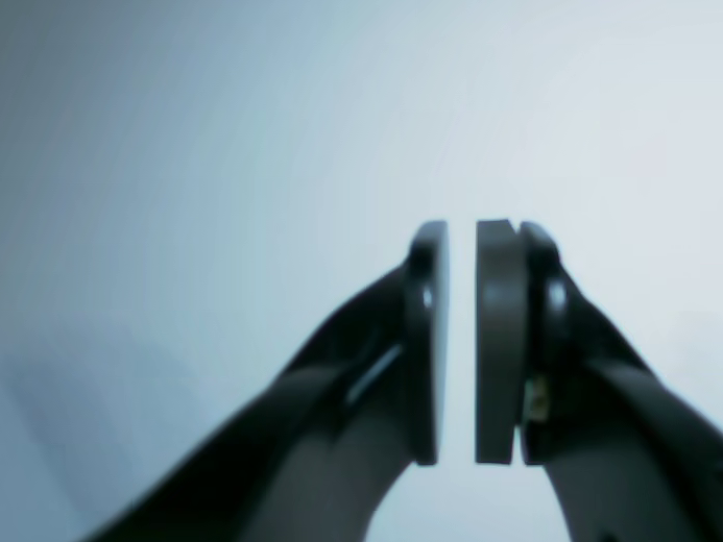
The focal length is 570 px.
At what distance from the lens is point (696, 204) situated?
1.377 ft

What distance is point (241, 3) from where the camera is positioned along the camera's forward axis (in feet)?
1.643

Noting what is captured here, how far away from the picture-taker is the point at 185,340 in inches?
21.90

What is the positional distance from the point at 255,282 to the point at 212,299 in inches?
1.70

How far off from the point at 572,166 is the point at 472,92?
4.01 inches

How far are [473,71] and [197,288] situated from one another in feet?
1.004

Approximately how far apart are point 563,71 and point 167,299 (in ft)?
1.305

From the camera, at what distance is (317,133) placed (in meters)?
0.499

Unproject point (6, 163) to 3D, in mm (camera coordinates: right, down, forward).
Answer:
(-305, -94, 574)

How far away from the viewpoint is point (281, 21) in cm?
49.4

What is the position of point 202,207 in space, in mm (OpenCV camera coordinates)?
(-133, -54, 534)

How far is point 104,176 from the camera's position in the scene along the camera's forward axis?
552 millimetres

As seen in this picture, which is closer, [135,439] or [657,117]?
[657,117]

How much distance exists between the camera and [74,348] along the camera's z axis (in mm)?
586

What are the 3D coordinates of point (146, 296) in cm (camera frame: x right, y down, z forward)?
(-18.7, 2.4, 55.9)

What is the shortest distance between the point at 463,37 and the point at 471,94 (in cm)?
4.5

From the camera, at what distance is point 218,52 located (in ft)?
1.678

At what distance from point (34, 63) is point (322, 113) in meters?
0.254

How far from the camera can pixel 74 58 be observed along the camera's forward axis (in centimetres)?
54.4
